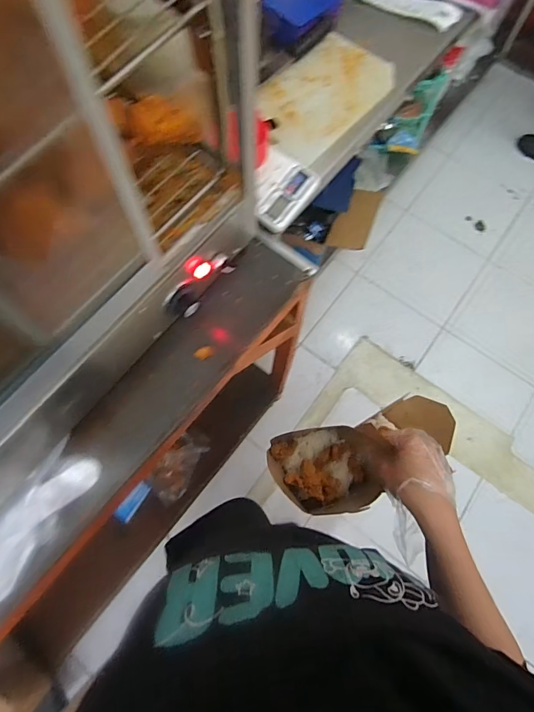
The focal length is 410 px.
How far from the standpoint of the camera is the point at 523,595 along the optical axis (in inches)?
56.57

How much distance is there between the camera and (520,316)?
5.314ft

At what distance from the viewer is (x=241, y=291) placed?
2.288ft

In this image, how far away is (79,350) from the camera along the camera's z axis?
1.598ft

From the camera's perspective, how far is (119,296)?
49.9 centimetres

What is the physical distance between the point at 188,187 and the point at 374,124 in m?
0.523

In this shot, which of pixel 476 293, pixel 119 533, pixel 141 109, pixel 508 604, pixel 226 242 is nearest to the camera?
pixel 141 109

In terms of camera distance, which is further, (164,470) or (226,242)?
(164,470)

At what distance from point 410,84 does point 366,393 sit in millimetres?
1005

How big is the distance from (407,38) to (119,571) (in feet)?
5.257

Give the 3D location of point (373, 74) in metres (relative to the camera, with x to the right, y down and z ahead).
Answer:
(0.227, -0.598, 0.872)

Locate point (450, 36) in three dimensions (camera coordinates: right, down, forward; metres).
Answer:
(0.432, -0.750, 0.964)

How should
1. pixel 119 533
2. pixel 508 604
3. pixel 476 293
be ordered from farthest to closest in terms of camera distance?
pixel 476 293 > pixel 508 604 > pixel 119 533

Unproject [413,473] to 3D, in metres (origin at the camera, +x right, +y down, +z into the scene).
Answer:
(0.164, 0.131, 0.460)

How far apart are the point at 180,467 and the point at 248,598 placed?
1012 millimetres

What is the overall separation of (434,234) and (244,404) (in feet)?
3.666

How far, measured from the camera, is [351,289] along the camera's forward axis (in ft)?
5.770

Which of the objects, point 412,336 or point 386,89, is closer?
point 386,89

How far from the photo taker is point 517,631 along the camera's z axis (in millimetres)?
1433

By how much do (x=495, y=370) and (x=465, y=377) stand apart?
0.112 m

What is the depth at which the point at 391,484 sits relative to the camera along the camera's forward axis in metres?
0.473

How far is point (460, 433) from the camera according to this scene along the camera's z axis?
5.192 ft

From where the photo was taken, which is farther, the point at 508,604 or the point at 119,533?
the point at 508,604
